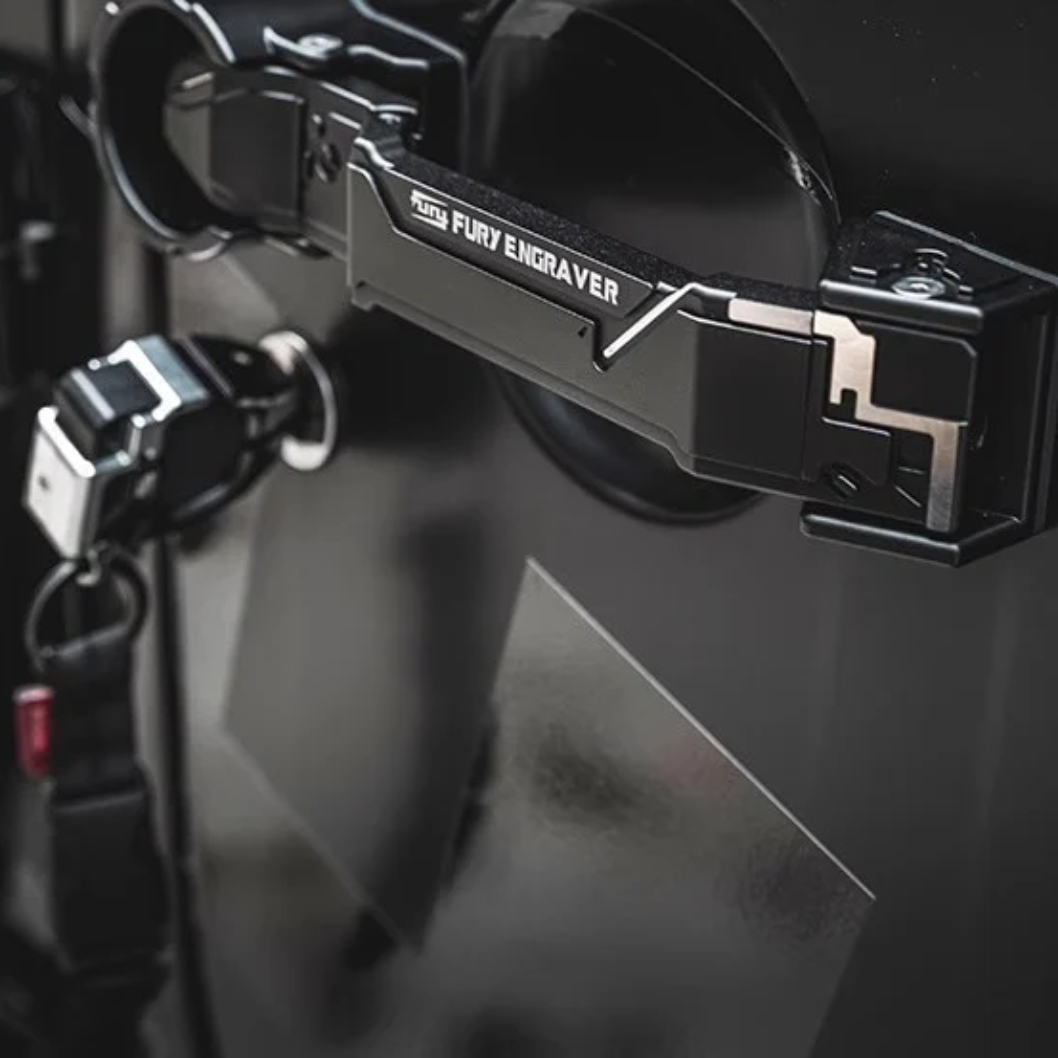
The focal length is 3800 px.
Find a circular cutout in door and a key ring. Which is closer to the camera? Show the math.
Circular cutout in door: pixel (647, 167), depth ≈ 79.5 cm
Key ring: pixel (87, 580), depth ≈ 90.9 cm
Comparison: 79.5 < 90.9
Answer: circular cutout in door
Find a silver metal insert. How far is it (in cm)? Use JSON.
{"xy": [900, 419], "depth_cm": 71.0}
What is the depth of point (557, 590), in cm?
83.5
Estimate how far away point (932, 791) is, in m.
0.754
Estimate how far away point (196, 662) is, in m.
0.968
